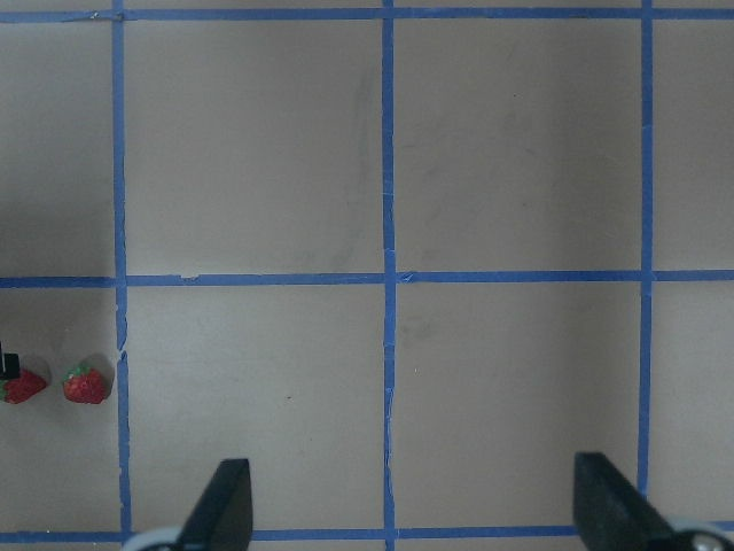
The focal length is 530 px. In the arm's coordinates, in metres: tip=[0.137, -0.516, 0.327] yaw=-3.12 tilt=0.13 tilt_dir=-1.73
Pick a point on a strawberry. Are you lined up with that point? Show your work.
Strawberry: pixel (85, 387)
Spot straight below the gripper: (378, 350)
Gap right in the picture ≈ -0.257 m
Gap up in the picture ≈ -0.023 m
Picture right, in the arm's axes = (cos(yaw), sin(yaw)) = (cos(-3.12), sin(-3.12)) = (-1.000, -0.022)
Picture up, in the arm's axes = (-sin(yaw), cos(yaw)) = (0.022, -1.000)
Move = gap right · picture right + gap up · picture up = -0.257 · (-1.000, -0.022) + (-0.023) · (0.022, -1.000) = (0.256, 0.029) m
New position = tip + move = (0.137, -0.516) + (0.256, 0.029) = (0.393, -0.487) m
Length of the move = √(0.256² + 0.029²) = 0.258 m
Lined up (within 0.02 m)? 0.258 ≥ 0.02, so no
